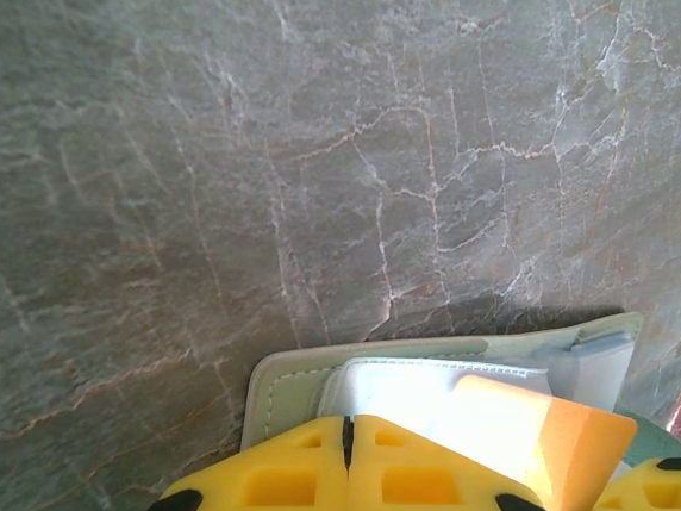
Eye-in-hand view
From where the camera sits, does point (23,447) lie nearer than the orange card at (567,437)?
yes
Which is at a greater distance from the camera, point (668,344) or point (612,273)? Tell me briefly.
Point (668,344), by depth.
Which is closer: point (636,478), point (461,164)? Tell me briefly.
That's point (461,164).
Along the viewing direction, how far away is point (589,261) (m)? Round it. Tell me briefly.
Estimated at 0.14 m.
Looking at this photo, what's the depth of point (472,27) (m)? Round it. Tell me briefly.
Looks like 0.09 m.
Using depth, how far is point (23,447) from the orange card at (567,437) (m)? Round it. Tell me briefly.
I get 0.11 m.
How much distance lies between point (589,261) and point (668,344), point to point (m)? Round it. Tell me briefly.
That's roughly 0.11 m.
